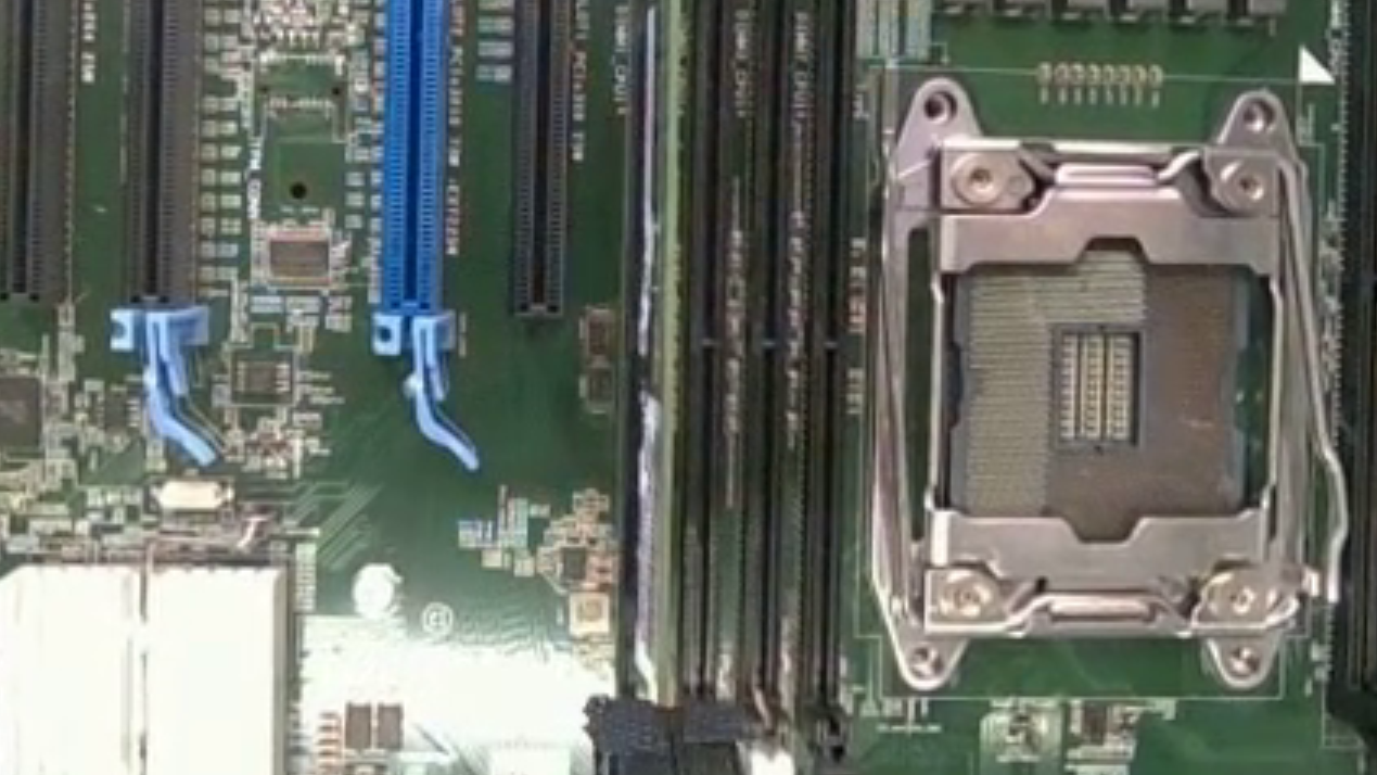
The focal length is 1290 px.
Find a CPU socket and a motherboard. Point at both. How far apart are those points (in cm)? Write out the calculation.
CPU socket: at (1101, 415), depth ≈ 22.0 cm
Motherboard: at (782, 118), depth ≈ 21.7 cm
Offset across the image ≈ 7.5 cm
Depth offset = 22.0 - 21.7 = 0.3 cm
Distance = √(offset across the image² + depth offset²) = √(7.5² + 0.3²) = 7.5 cm
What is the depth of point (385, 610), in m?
0.216
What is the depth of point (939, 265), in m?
0.213
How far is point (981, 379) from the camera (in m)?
0.218
